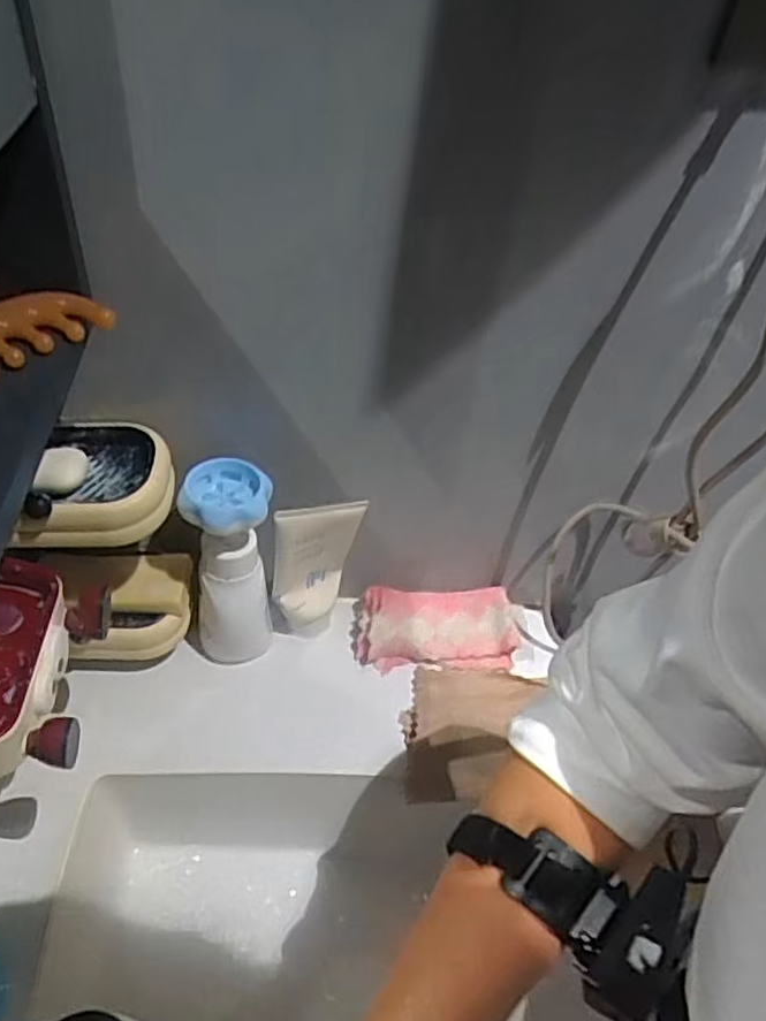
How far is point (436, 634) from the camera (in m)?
0.669
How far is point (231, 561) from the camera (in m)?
0.600
